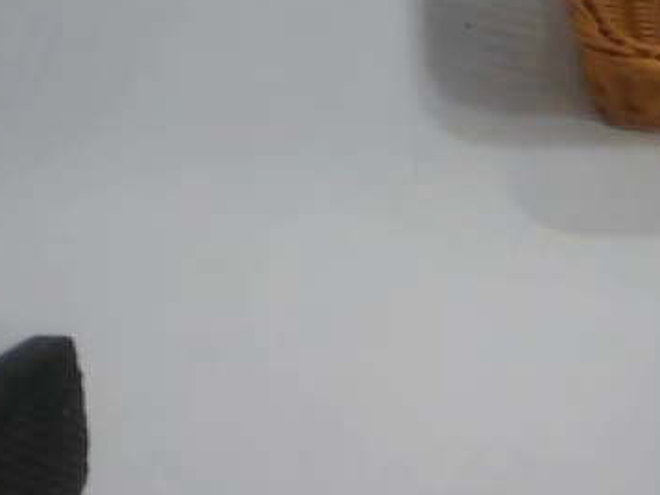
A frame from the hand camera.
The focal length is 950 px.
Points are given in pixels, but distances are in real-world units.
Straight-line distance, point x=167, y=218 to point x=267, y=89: 8 centimeters.
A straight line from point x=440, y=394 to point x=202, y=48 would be 21 centimeters long.
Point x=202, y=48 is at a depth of 47 centimeters.
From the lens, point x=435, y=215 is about 41 centimeters away.
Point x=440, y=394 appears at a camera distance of 37 centimeters.
